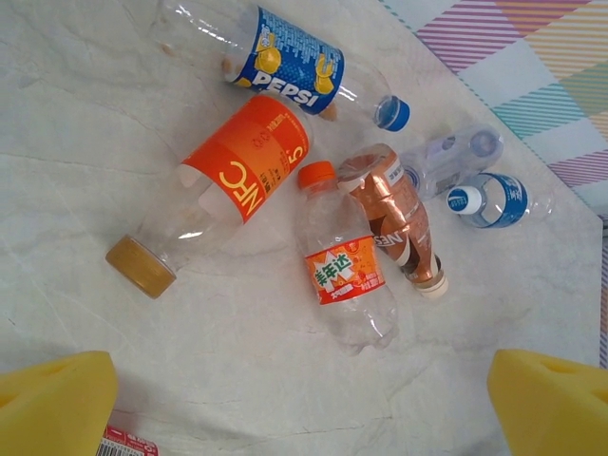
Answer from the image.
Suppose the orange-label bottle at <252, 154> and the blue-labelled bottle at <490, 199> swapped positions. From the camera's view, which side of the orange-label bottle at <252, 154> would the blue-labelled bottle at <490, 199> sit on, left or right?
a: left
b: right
a
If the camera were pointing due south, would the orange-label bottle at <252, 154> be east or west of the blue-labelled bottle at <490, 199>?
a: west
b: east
b
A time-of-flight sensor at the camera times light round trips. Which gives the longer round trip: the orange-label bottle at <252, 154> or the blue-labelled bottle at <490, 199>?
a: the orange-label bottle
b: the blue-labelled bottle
b
